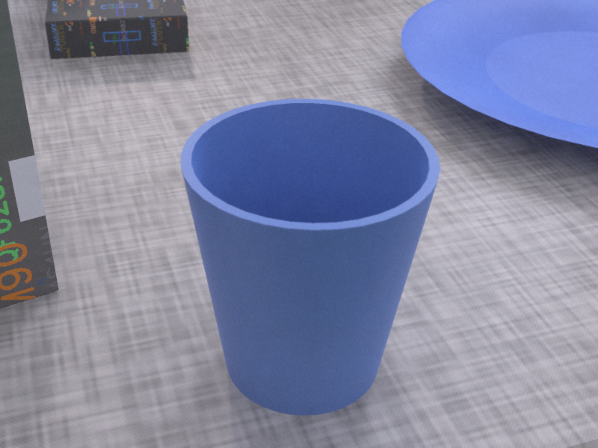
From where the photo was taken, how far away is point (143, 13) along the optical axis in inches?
18.81

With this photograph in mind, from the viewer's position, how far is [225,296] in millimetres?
236

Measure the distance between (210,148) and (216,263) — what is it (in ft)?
0.128

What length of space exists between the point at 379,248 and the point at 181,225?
0.144m

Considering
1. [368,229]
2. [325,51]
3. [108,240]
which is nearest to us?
[368,229]

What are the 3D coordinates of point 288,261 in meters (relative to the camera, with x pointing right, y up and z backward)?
(-0.003, -0.010, -0.213)

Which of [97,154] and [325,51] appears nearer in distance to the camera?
[97,154]

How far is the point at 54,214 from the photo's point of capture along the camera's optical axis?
346 millimetres

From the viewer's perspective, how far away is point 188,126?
41.3 cm

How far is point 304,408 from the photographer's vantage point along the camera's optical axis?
0.840 ft

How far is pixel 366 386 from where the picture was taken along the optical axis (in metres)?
0.264

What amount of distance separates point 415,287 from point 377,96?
163 millimetres

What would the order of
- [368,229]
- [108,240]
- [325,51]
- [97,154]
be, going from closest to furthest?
[368,229]
[108,240]
[97,154]
[325,51]

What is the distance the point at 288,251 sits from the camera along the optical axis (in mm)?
211

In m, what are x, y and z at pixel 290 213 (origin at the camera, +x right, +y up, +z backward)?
(-0.003, 0.004, -0.279)

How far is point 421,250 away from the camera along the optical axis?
0.332 meters

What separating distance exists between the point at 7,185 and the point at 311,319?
0.380 ft

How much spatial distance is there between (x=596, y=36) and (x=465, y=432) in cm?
34.6

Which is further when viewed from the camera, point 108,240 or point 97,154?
point 97,154

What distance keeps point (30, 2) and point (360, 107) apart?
14.46 inches

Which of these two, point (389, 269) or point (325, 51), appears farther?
point (325, 51)

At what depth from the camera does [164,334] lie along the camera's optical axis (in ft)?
0.943

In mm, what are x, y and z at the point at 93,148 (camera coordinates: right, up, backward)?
(-97, 36, -393)
